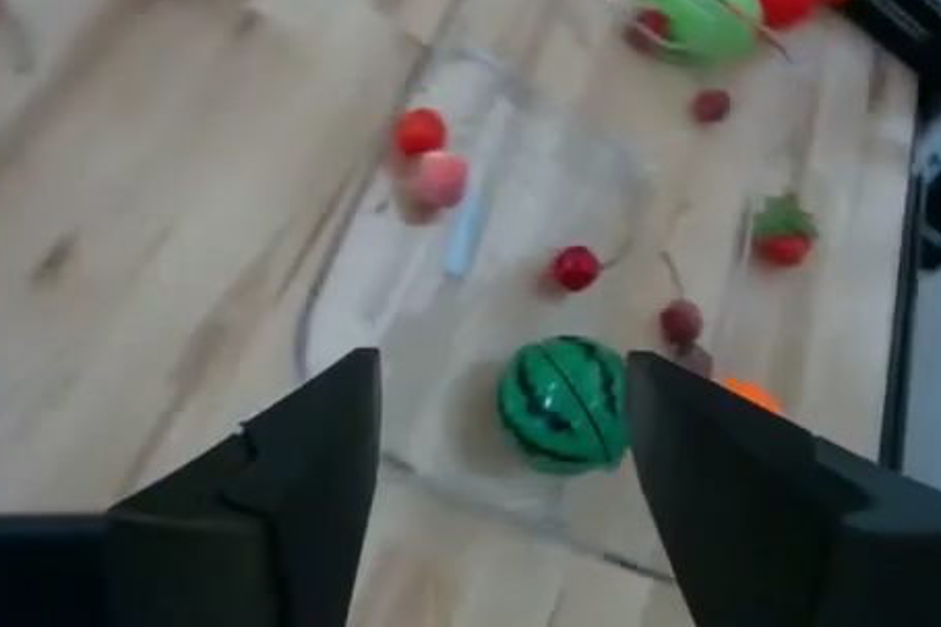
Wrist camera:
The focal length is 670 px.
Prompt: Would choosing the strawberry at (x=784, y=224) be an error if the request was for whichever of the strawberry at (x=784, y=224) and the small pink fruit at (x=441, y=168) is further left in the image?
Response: yes

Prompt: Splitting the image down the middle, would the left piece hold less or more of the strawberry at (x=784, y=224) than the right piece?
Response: less

